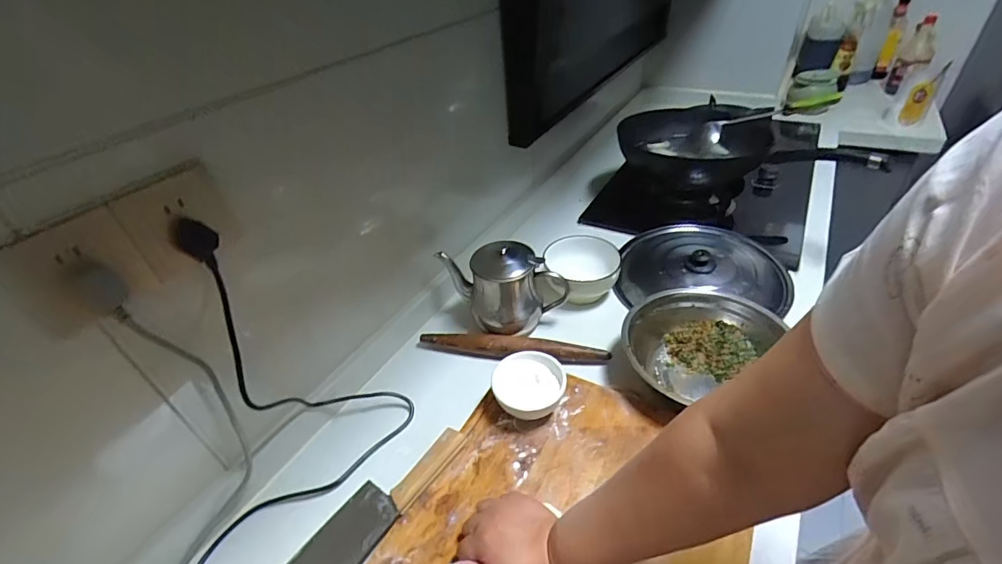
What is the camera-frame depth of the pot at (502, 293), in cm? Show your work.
Edges: (454, 287), (570, 288)
Real size across the line of sight: about 19.1 cm
Apparent size = sqrt((570 - 454)^2 + (288 - 287)^2) = 116 px
Focal length: about 450 px
Distance from the camera = focal length * real size / apparent size = 450 * 19.1 / 116 = 74.1 cm
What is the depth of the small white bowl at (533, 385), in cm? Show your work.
Edges: (490, 384), (566, 384)
Real size across the line of sight: about 10.5 cm
Apparent size = 566 - 490 = 76 px
Distance from the camera = focal length * real size / apparent size = 450 * 10.5 / 76 = 62.2 cm
